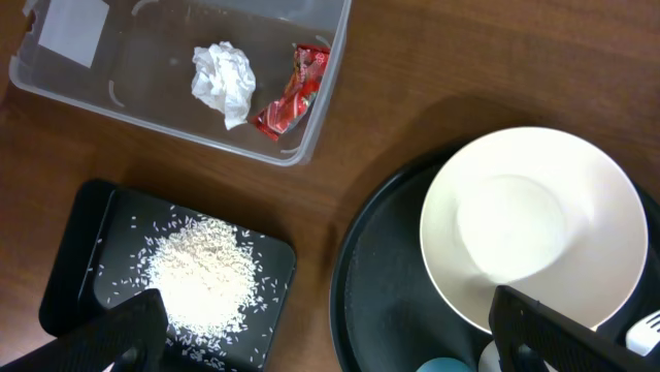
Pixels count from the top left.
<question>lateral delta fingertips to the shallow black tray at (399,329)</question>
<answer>The TCP must translate sideways to align with the shallow black tray at (399,329), by 7.6 centimetres to the right.</answer>
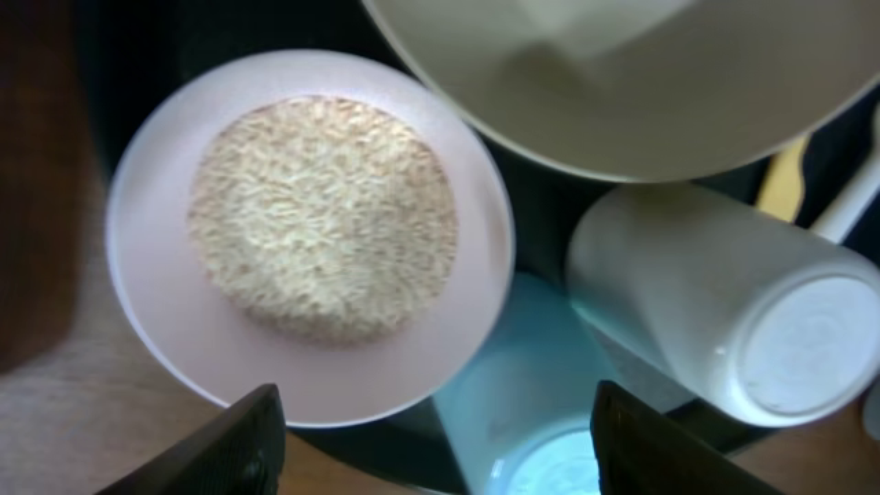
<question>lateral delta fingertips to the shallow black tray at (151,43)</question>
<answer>The TCP must translate sideways to align with the shallow black tray at (151,43), by 9.8 centimetres to the left.</answer>
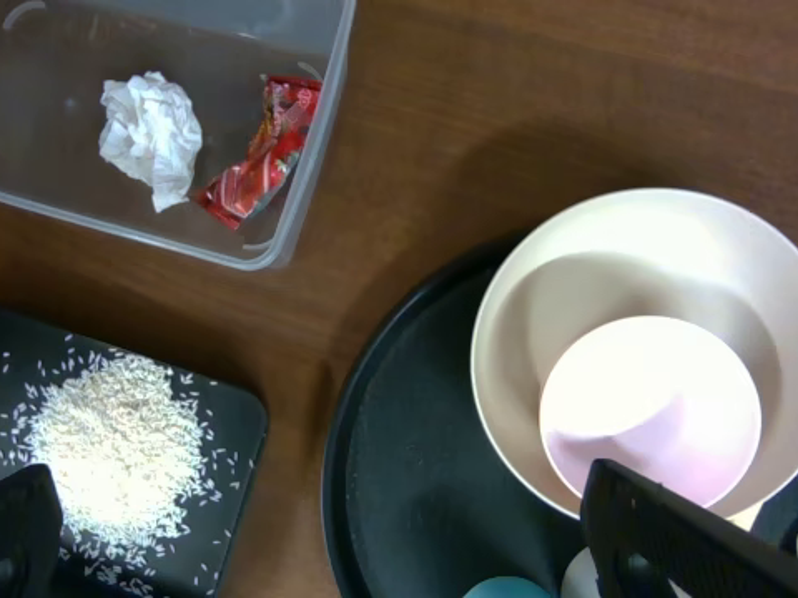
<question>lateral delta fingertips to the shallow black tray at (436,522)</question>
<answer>The TCP must translate sideways to align with the shallow black tray at (436,522), by 7.6 centimetres to the right.</answer>
